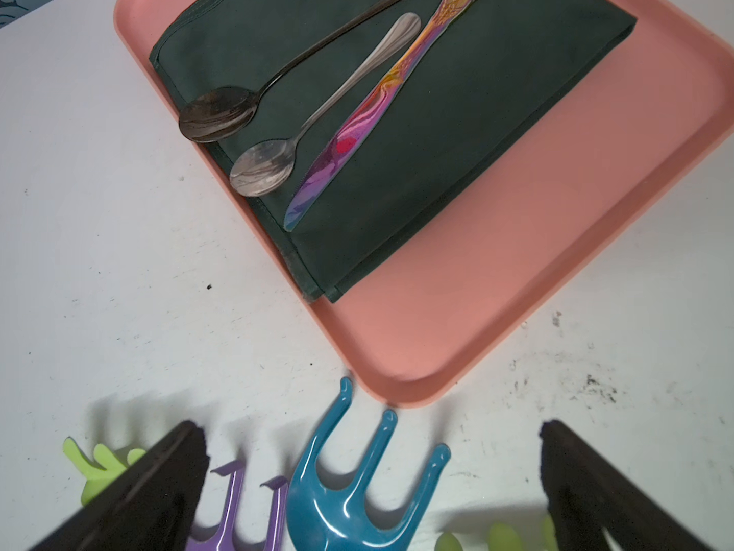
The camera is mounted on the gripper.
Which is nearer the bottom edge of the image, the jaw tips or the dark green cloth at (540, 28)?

The jaw tips.

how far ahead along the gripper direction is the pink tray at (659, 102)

Roughly 0.150 metres.

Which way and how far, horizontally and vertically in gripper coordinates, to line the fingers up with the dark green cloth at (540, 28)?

0.104 metres to the right / 0.102 metres up.

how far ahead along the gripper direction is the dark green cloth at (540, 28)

Roughly 0.181 metres.

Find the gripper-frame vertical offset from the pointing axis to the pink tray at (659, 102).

0.066 metres up.

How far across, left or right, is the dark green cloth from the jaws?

0.104 metres to the right.

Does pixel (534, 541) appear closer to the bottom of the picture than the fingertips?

Yes.

